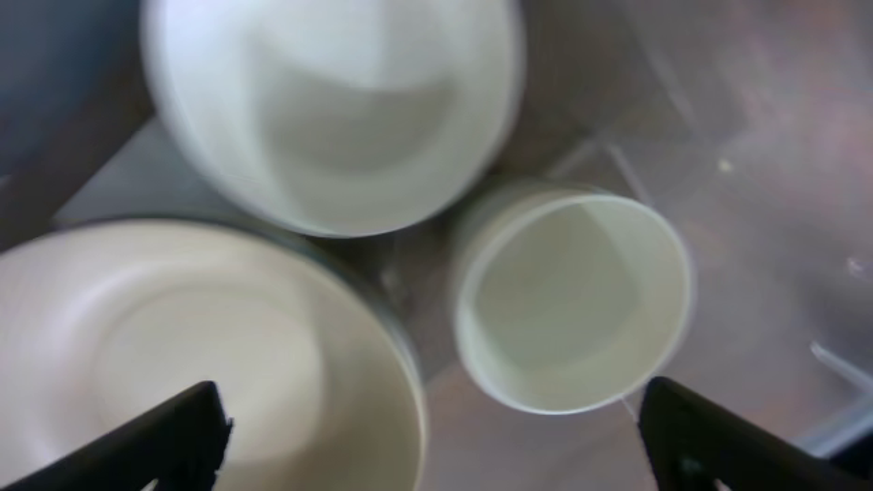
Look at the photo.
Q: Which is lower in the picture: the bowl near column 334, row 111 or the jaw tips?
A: the jaw tips
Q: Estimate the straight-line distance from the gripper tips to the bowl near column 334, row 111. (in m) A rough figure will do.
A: around 0.14 m
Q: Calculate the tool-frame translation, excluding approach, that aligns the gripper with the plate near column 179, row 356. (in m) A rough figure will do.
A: left by 0.13 m, then down by 0.07 m
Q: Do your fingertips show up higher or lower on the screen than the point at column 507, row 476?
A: higher
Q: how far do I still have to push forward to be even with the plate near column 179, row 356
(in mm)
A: around 99 mm
